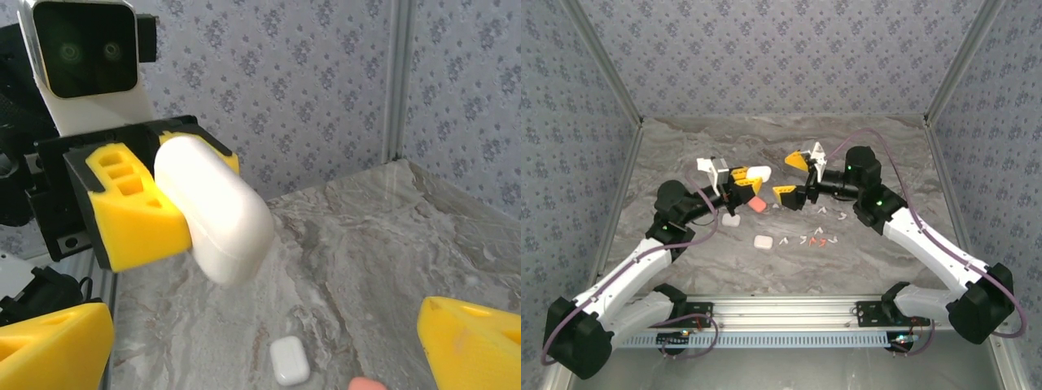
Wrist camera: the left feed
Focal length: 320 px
Along its own axes, the gripper should go toward the case near x=216, y=207 by 2 centimetres to the left and 2 centimetres up.
Depth-wise, along the approach, the case near x=216, y=207 lies in front of the fingers by 2 centimetres.
